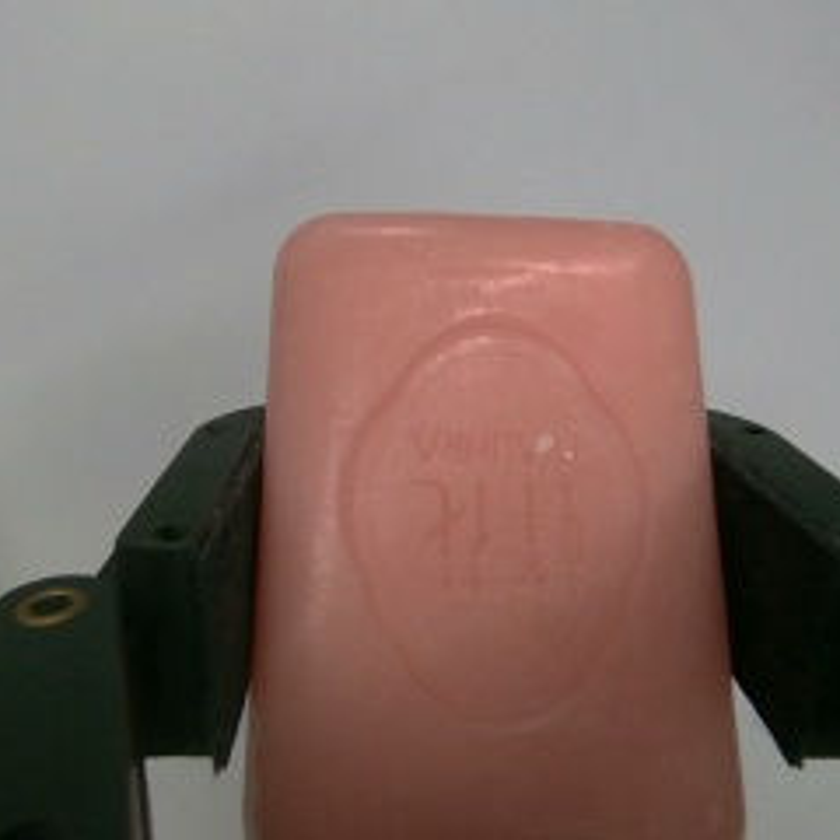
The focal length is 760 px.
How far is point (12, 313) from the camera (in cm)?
21.0
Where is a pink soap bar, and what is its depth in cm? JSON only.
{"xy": [491, 666], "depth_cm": 7.5}
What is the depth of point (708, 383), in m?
0.211
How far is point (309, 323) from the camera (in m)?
0.084
